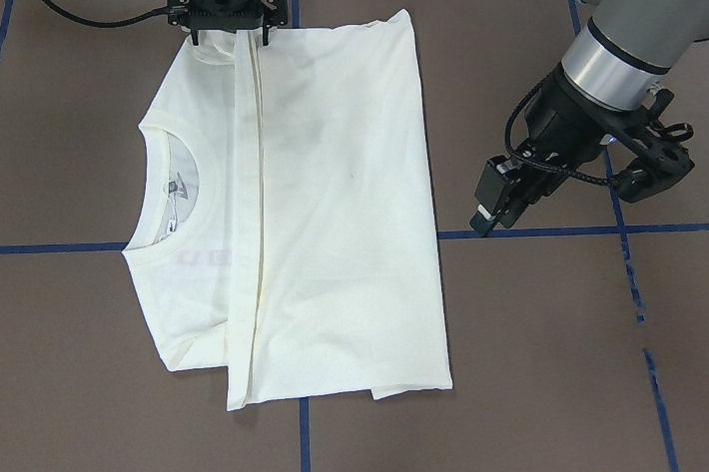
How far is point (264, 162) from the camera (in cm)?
86.7
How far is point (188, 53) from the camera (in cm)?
92.7
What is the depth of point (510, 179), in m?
0.588
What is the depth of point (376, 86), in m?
0.906
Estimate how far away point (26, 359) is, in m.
0.762
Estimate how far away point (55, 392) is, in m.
0.751
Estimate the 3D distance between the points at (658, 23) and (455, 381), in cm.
45.4
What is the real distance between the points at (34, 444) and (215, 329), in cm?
21.8
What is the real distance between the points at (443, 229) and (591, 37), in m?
0.362
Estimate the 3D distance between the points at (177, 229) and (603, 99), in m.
0.506
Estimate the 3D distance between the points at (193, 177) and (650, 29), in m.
0.555
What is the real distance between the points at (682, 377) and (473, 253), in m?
0.269
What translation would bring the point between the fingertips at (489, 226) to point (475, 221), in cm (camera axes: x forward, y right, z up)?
-2.5, -1.9, 0.8
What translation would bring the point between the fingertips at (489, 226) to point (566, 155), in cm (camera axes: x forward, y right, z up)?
-10.5, 4.3, 7.2
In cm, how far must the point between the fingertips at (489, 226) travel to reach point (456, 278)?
15.1
